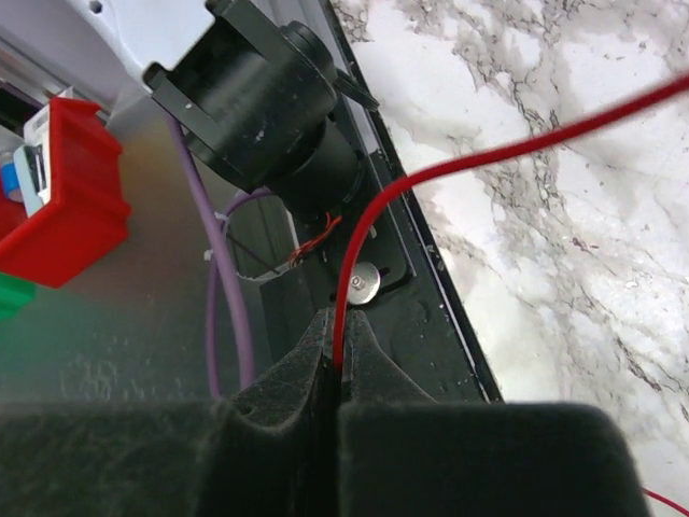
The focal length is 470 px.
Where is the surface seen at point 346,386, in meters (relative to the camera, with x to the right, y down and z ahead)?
(0.000, 0.023, 0.085)

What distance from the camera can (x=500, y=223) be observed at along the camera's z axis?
0.285 meters

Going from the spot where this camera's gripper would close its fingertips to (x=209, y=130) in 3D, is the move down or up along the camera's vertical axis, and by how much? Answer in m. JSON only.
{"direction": "up", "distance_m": 0.082}

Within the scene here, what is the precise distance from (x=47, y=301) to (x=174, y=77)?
354mm

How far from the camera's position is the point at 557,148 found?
0.937ft

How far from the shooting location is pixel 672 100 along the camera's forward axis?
0.861 ft

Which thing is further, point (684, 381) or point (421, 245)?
point (421, 245)

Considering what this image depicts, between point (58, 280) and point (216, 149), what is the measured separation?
1.071 feet

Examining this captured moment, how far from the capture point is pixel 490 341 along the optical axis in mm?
263

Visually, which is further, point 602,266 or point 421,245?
point 421,245

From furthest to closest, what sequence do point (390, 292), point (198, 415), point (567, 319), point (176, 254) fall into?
point (176, 254) → point (390, 292) → point (567, 319) → point (198, 415)

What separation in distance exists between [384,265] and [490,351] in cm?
8.6

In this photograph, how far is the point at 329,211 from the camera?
1.098 ft

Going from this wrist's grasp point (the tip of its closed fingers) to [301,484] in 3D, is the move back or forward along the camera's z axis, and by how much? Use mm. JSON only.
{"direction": "back", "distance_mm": 94}

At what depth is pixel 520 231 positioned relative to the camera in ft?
0.912

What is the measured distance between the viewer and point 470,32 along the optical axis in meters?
0.351

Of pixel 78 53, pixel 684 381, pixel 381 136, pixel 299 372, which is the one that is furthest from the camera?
pixel 78 53

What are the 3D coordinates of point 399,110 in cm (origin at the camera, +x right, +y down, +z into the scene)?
(4.3, -11.3, 35.7)

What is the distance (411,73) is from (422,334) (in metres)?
0.207

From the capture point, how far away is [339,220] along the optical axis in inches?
13.03

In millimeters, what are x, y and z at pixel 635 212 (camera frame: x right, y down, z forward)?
(161, -25, 250)

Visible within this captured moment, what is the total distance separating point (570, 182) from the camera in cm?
27.4

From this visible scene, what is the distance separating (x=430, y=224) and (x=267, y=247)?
12.9 centimetres

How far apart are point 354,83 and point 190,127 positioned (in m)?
0.124

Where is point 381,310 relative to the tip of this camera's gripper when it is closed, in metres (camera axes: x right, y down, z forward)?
(0.024, 0.014, 0.152)

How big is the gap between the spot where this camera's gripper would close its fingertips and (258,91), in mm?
135

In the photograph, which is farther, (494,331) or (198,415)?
(494,331)
